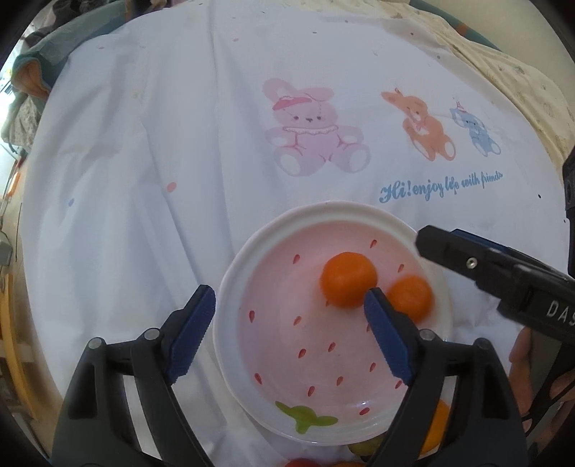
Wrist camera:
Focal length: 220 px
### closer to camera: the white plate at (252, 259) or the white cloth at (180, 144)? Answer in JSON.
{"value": "white plate"}

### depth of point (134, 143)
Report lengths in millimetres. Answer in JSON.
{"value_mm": 186}

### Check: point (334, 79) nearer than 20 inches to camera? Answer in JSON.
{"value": true}

